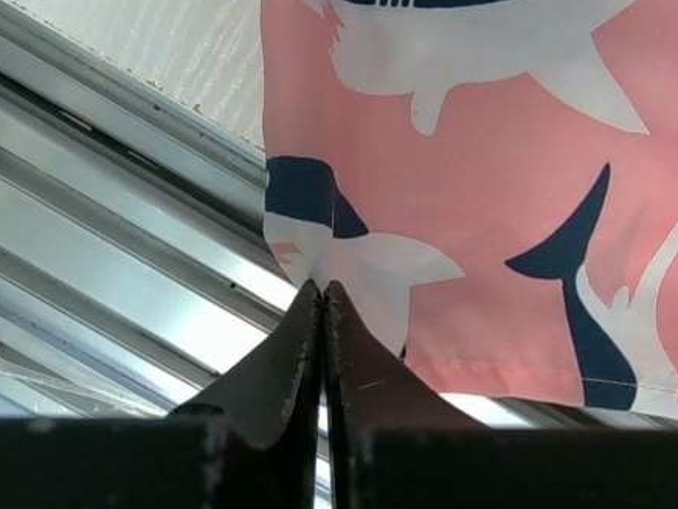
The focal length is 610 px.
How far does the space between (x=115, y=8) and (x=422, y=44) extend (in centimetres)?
9.4

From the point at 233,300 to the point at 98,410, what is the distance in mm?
64

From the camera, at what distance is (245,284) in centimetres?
19.9

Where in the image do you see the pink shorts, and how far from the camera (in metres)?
(534, 137), 0.180 metres

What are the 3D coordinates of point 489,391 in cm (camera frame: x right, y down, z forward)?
(4.8, 4.4, 19.6)

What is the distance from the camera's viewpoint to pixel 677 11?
6.67 inches

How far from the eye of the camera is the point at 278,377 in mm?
91

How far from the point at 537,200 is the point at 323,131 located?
6.7 centimetres

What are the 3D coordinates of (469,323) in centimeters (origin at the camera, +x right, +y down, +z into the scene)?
(4.1, 2.2, 19.2)

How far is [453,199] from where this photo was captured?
18.4 cm

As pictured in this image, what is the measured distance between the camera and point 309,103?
0.180 metres

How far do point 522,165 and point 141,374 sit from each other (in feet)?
0.465

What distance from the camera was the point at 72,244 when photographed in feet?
0.664

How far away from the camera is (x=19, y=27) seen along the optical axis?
193mm

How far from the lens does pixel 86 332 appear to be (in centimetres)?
20.6
